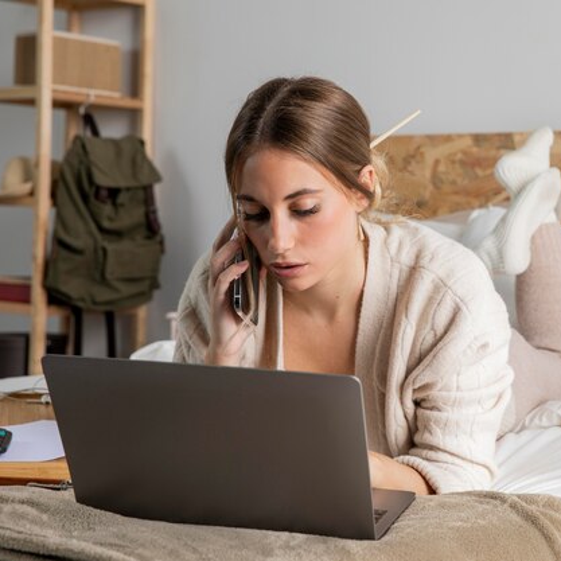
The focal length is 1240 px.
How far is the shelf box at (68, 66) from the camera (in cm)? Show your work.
Edges: (14, 56), (122, 64)
True size: about 31.4 cm
Apparent size = sqrt((122 - 14)^2 + (64 - 56)^2) = 108 px
Distance from the camera = focal length * true size / apparent size = 1240 * 31.4 / 108 = 360.5 cm
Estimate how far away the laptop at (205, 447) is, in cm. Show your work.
Edges: (66, 465), (412, 493)
True size: about 31.6 cm
Apparent size = sqrt((412 - 66)^2 + (493 - 465)^2) = 347 px
Distance from the camera = focal length * true size / apparent size = 1240 * 31.6 / 347 = 112.9 cm
